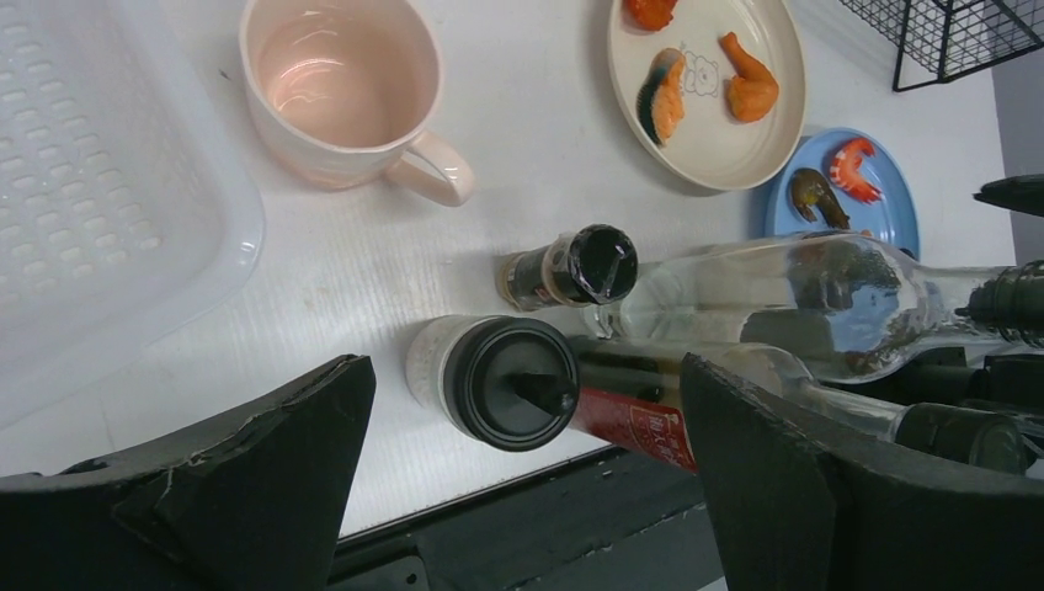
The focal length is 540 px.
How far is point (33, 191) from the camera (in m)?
0.256
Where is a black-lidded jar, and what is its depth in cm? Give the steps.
Pixel: (490, 363)
Opposite edges: (492, 317), (492, 446)
Size in the image = 446 − 317 = 129 px
Physical size ≈ 5.8 cm
Distance from the camera = focal length × physical size / size in the image = 540 × 5.8 / 129 = 24.3 cm
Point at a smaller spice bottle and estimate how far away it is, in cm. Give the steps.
Pixel: (578, 273)
Opposite edges: (557, 240), (578, 305)
Size in the image = √((578 − 557)² + (305 − 240)²) = 68 px
Physical size ≈ 3.6 cm
Distance from the camera = focal length × physical size / size in the image = 540 × 3.6 / 68 = 28.6 cm
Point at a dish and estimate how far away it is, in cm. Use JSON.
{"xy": [726, 154], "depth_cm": 44.1}
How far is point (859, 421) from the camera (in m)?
0.182
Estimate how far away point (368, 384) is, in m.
0.147
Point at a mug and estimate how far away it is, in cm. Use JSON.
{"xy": [342, 60], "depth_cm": 30.7}
